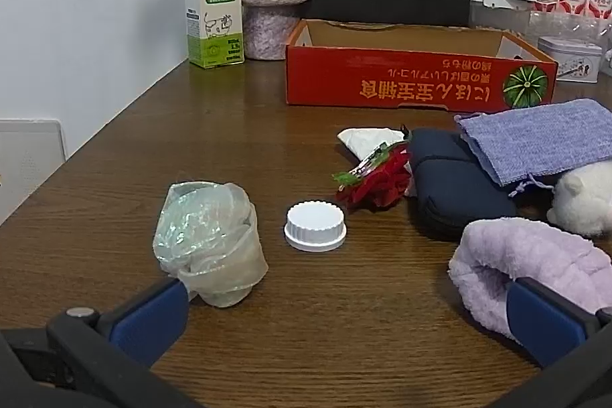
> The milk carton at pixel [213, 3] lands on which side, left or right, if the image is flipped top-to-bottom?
left
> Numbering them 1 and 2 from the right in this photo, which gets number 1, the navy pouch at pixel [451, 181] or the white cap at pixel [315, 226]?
the navy pouch
